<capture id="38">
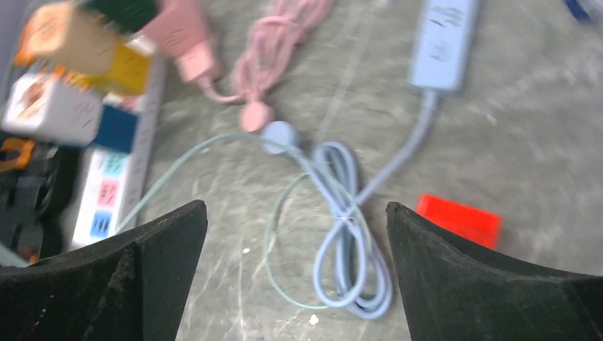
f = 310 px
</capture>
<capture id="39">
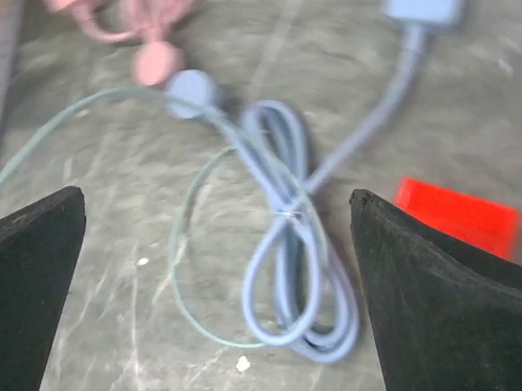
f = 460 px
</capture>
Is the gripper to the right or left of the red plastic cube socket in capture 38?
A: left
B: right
A
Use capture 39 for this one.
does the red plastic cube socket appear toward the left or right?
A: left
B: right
B
